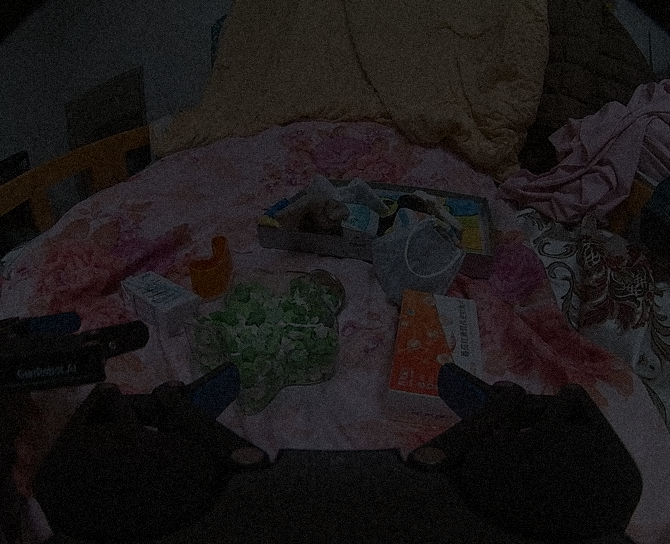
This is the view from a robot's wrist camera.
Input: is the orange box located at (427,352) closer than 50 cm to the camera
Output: yes
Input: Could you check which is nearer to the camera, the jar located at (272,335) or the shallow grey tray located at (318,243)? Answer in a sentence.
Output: The jar is in front.
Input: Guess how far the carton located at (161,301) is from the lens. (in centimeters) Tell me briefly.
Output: About 30.1 cm from the camera.
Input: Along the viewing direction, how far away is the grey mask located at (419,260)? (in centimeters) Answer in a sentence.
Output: I'd say 32.4 cm.
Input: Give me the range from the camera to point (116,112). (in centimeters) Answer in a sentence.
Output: It's about 125.4 cm away.
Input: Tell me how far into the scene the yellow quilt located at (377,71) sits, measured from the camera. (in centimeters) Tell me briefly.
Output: Close to 73.5 cm.
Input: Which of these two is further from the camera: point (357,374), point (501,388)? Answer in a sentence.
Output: Point (357,374) sits farther back.
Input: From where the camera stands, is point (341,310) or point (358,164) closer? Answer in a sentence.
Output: That would be point (341,310).
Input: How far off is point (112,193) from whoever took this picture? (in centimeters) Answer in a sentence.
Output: The depth is 42.1 cm.
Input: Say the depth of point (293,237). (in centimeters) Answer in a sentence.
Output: That's 45.1 cm.
